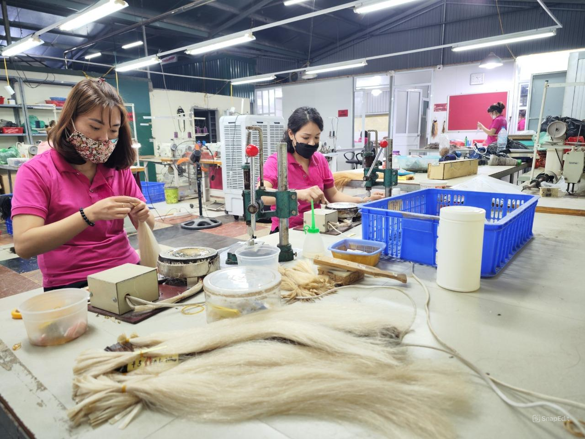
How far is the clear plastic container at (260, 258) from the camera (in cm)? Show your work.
Opposite edges: (235, 253), (278, 258)
True span ≈ 16.6 cm
Span in the image = √((278 - 235)² + (258 - 253)²) = 43 px
Focal length ≈ 370 px
Distance from the camera = focal length × true span / span in the image = 370 × 16.6 / 43 = 142.8 cm
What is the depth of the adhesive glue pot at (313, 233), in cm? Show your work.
Opposite edges: (312, 199), (308, 259)
True span ≈ 27.1 cm
Span in the image = √((312 - 308)² + (259 - 199)²) = 60 px
Distance from the camera = focal length × true span / span in the image = 370 × 27.1 / 60 = 167.1 cm
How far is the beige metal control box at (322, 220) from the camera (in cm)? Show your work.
Opposite edges: (303, 220), (338, 220)
True span ≈ 20.1 cm
Span in the image = 338 - 303 = 35 px
Distance from the camera = focal length × true span / span in the image = 370 × 20.1 / 35 = 212.5 cm
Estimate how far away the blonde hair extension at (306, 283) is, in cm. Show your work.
Opposite edges: (280, 284), (335, 284)
True span ≈ 19.5 cm
Span in the image = 335 - 280 = 55 px
Distance from the camera = focal length × true span / span in the image = 370 × 19.5 / 55 = 131.2 cm
